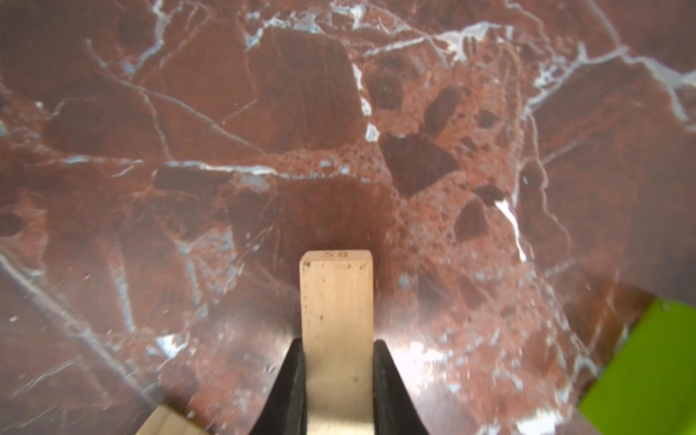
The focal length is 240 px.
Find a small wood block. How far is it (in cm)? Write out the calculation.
Pixel: (337, 289)
Edge pixels: (302, 342), (373, 342)
Size in pixels = 373 - 302 = 71 px
Actual size: about 2.4 cm
Distance = focal length * actual size / size in pixels = 240 * 2.4 / 71 = 8.1 cm
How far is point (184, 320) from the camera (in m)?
0.106
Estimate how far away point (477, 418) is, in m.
0.115
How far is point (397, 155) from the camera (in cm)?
9.8
